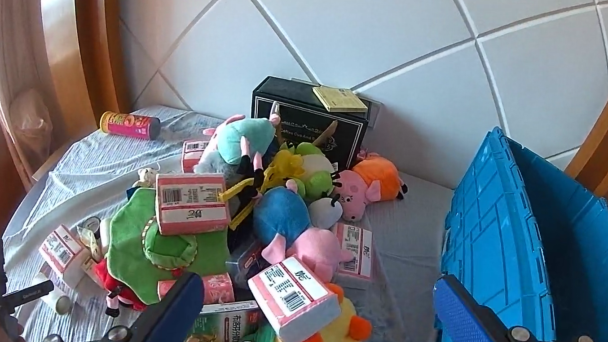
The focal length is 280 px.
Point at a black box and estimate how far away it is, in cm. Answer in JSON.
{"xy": [305, 117], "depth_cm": 62.8}
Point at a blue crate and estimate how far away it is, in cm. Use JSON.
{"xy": [522, 224], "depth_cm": 28.5}
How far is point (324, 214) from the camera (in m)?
0.528
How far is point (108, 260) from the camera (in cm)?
34.1
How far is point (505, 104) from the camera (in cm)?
58.1
